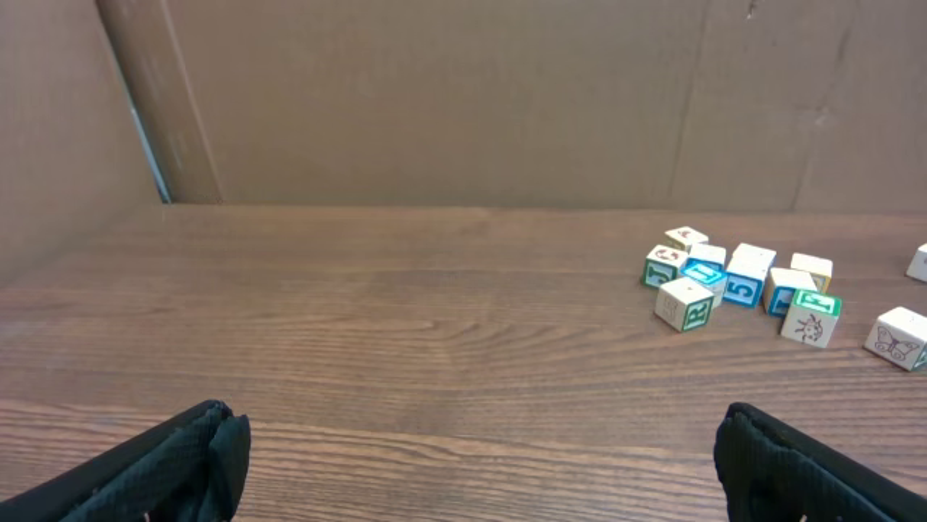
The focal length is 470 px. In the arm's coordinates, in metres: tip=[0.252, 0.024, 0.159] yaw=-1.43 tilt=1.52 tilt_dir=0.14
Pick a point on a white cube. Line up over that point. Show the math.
White cube: pixel (816, 266)
Going straight down, the gripper lands: below the image
Gap right in the image: about 0.304 m
Gap up in the image: about 0.286 m
Image right, in the arm's axes = (cos(yaw), sin(yaw)) = (cos(-1.43), sin(-1.43)) = (0.140, -0.990)
Image up, in the arm's axes = (-sin(yaw), cos(yaw)) = (0.990, 0.140)
Move = gap right * image right + gap up * image up = 0.304 * (0.140, -0.990) + 0.286 * (0.990, 0.140) = (0.326, -0.261) m
Target = tip + move = (0.252, 0.024) + (0.326, -0.261) = (0.578, -0.237) m
Length of the move = sqrt(0.326^2 + (-0.261)^2) = 0.418 m
Lined up before the move (within 0.02 m)? 0.418 >= 0.02, so no
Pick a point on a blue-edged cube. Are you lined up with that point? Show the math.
Blue-edged cube: pixel (700, 273)
Going straight down, the gripper lands: below the image
Gap right in the image: about 0.201 m
Gap up in the image: about 0.282 m
Image right, in the arm's axes = (cos(yaw), sin(yaw)) = (cos(-1.43), sin(-1.43)) = (0.140, -0.990)
Image up, in the arm's axes = (-sin(yaw), cos(yaw)) = (0.990, 0.140)
Move = gap right * image right + gap up * image up = 0.201 * (0.140, -0.990) + 0.282 * (0.990, 0.140) = (0.307, -0.160) m
Target = tip + move = (0.252, 0.024) + (0.307, -0.160) = (0.559, -0.136) m
Length of the move = sqrt(0.307^2 + (-0.160)^2) = 0.346 m
Lined up (within 0.02 m)? 0.346 >= 0.02, so no
